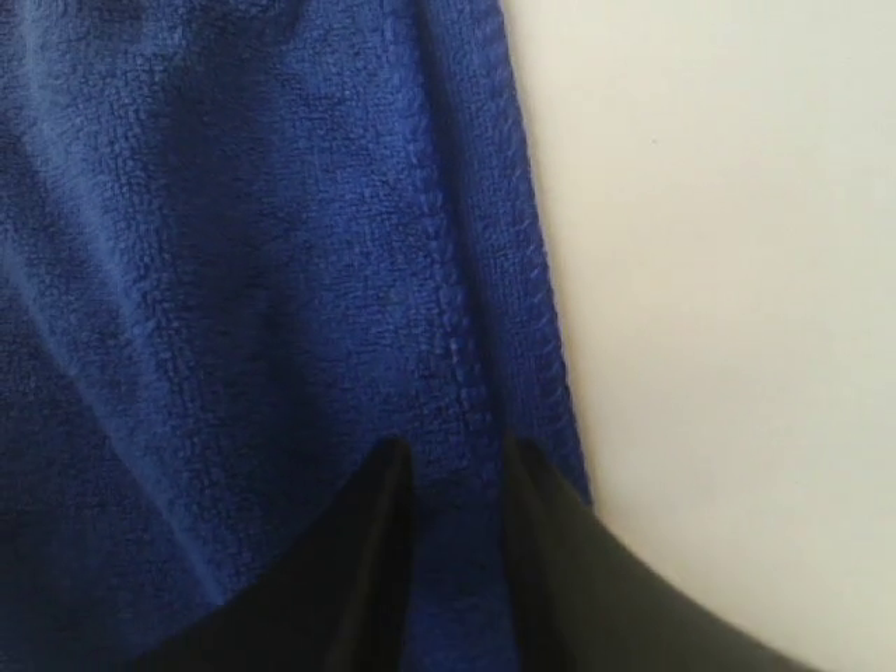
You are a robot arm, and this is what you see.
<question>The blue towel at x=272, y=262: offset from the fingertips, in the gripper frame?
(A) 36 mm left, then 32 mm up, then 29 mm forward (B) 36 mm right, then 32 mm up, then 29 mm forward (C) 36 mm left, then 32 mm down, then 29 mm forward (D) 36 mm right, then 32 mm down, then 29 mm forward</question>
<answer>A</answer>
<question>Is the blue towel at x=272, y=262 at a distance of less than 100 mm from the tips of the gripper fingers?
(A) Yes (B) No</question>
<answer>A</answer>
